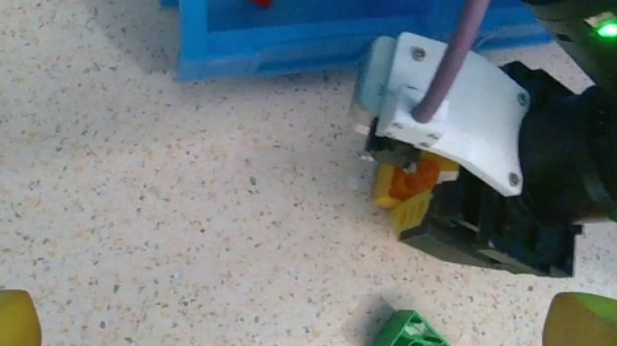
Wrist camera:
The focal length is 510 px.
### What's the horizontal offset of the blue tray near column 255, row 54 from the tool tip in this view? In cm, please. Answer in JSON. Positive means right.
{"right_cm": -1.8}

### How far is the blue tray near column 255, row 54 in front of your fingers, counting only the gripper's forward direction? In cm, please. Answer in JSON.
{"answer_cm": 19.4}

